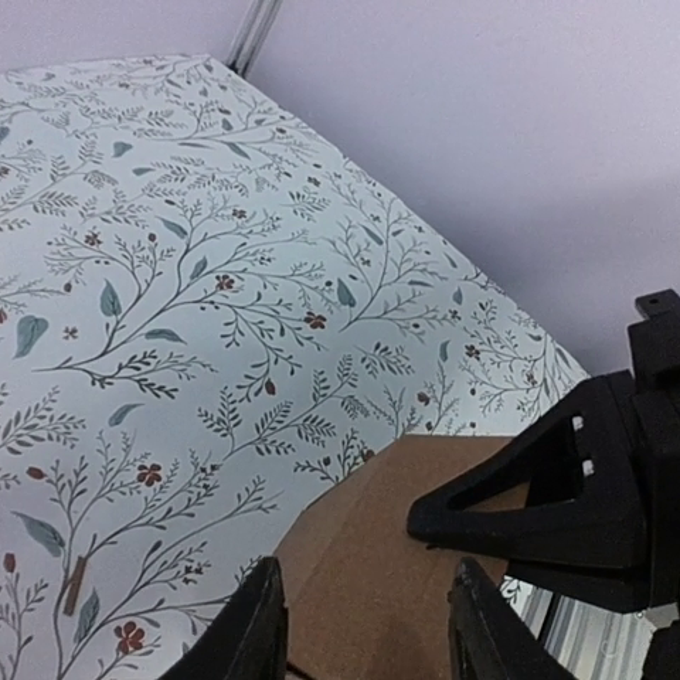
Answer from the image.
Ignoring sideways offset, the cardboard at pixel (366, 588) is ahead of the fingertips along the tool axis by 2.9 centimeters.
For the TCP to aim directly at the cardboard, the required in-plane correction is 0.1 centimeters left and 4.4 centimeters down.
